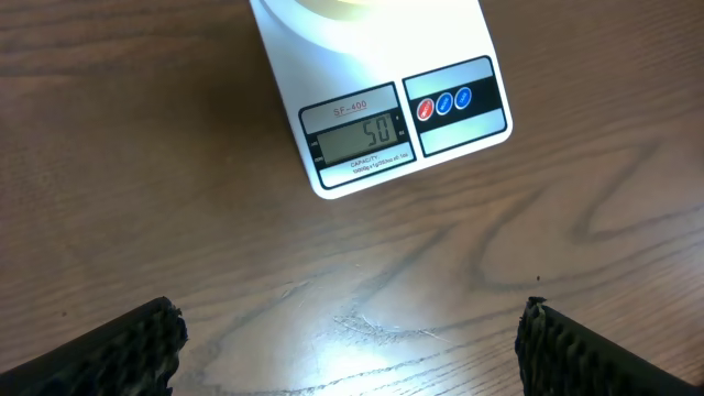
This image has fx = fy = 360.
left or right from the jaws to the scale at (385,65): right
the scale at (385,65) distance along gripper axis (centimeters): 18.1
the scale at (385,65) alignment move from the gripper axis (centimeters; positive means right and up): [2.1, 4.7]
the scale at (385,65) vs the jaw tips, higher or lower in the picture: higher
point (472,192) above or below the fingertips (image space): above
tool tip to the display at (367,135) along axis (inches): 6.4
